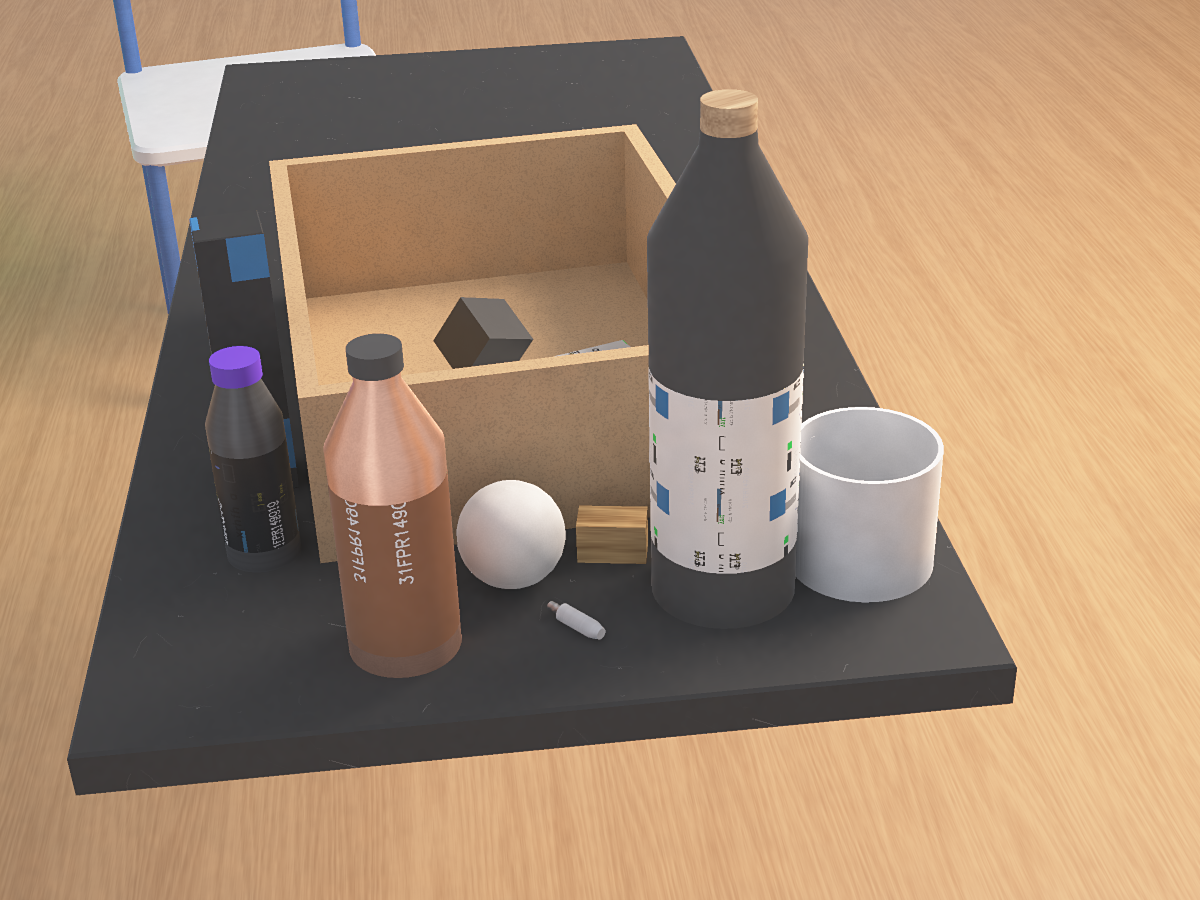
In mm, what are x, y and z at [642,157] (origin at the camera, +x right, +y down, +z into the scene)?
(33, -230, 1340)

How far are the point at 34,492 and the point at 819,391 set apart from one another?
1.717 meters

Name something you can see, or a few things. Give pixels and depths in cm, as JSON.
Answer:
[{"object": "ball", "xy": [510, 534], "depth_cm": 100.9}, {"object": "bottle", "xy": [725, 378], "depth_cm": 92.3}]

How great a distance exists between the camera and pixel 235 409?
1.020 meters

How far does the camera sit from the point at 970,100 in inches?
158.14

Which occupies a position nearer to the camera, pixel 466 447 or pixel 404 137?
pixel 466 447

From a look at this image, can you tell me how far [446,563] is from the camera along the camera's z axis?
37.83 inches

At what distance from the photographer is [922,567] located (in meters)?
1.033

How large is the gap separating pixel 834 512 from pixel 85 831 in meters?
1.286

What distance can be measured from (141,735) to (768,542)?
1.211 feet

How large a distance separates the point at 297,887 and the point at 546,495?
40.06 inches

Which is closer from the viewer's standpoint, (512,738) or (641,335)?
(512,738)

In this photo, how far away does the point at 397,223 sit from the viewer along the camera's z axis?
4.563 ft

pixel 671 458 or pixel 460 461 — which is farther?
pixel 460 461

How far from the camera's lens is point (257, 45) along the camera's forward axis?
4.532 m

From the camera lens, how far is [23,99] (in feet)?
13.803

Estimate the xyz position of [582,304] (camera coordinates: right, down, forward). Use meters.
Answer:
(-0.014, -0.118, 1.384)

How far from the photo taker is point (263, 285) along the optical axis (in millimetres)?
1079
